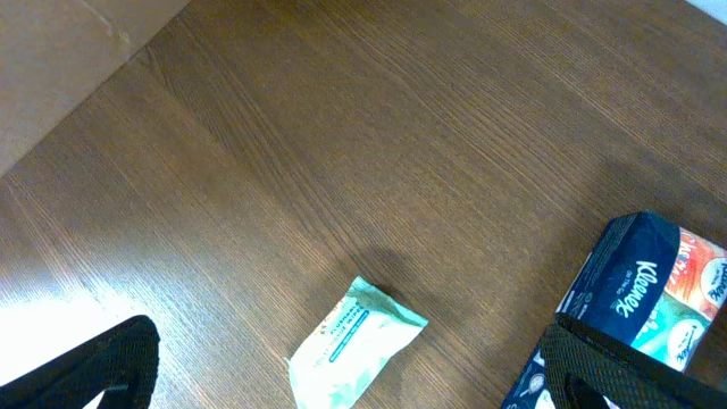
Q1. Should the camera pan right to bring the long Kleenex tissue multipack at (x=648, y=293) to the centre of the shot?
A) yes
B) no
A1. A

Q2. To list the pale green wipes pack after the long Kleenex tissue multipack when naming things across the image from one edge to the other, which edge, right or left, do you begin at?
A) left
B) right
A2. B

